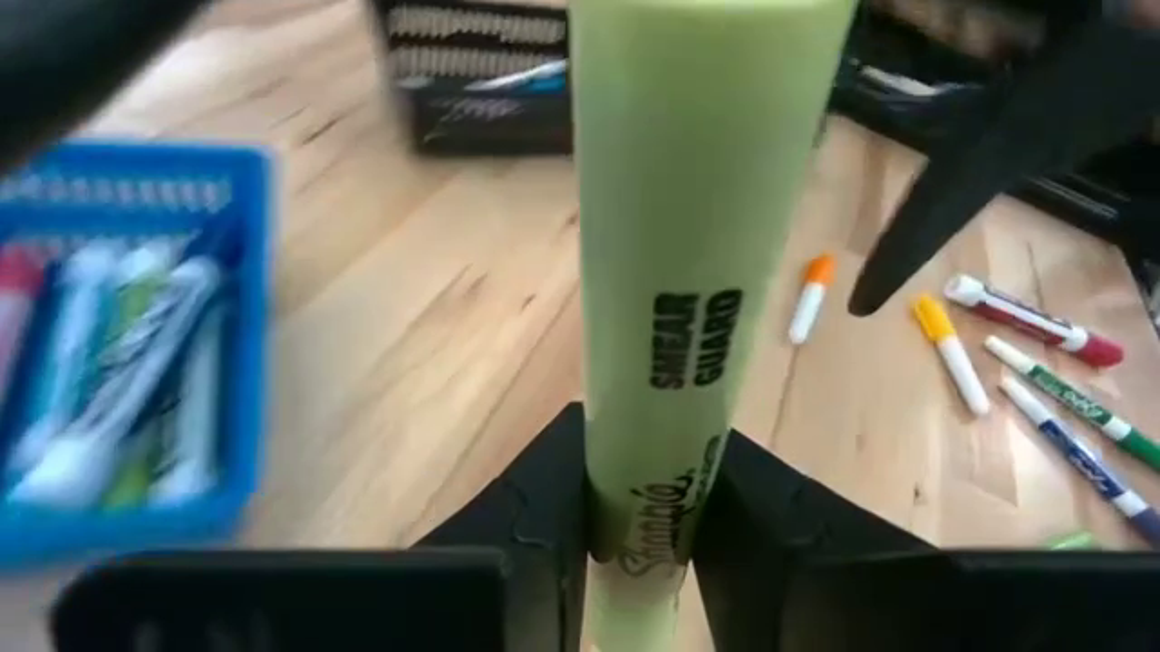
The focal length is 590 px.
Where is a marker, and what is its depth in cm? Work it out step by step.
Pixel: (965, 290)
Opposite edges: (948, 283), (1118, 361)
Apparent size = √((1118 − 948)² + (361 − 283)²) = 187 px
True size ≈ 12.2 cm
Depth = focal length × true size / apparent size = 590 × 12.2 / 187 = 38.5 cm
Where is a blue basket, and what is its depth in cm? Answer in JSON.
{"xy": [135, 191], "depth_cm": 22.8}
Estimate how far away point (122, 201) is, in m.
0.229
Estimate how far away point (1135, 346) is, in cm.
42.9
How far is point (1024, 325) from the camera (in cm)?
39.1
